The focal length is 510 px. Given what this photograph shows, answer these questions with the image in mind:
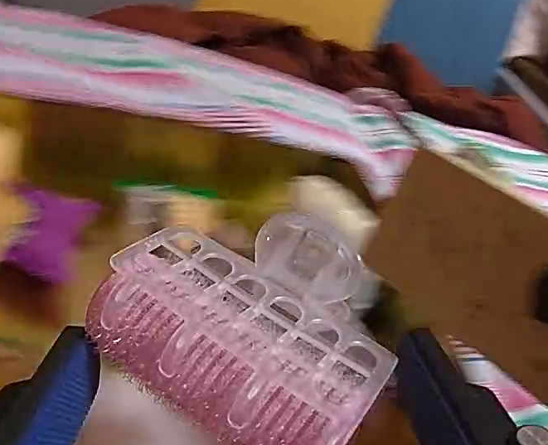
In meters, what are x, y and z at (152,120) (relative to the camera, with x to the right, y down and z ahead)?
(-0.068, -0.057, 0.277)

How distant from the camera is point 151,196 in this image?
0.898 ft

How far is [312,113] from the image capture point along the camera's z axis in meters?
0.472

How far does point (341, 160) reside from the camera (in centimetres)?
31.7

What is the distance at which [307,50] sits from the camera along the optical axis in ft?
2.428

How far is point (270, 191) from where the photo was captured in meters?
0.324

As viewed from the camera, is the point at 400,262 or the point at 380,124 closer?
the point at 400,262

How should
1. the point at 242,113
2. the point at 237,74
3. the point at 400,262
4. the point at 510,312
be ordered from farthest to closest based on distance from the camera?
the point at 237,74
the point at 242,113
the point at 400,262
the point at 510,312

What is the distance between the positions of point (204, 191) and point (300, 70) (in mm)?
482

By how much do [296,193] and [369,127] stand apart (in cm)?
26.5

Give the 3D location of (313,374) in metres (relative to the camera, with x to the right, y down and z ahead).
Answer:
(0.008, 0.031, 0.100)

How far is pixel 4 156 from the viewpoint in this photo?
232 mm

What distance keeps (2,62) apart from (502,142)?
59.4 cm

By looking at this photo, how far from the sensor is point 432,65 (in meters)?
1.089

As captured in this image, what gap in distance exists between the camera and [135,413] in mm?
172

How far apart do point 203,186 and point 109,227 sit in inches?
2.65

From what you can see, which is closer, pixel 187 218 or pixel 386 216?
pixel 386 216

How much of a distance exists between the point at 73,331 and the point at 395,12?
1059mm

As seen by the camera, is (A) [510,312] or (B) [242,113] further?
(B) [242,113]

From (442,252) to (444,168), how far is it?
1.19 inches

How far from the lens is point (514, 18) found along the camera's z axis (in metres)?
1.088

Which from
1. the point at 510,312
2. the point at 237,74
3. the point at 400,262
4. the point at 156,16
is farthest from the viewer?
the point at 156,16

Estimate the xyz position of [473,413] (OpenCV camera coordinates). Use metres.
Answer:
(0.036, 0.035, 0.083)
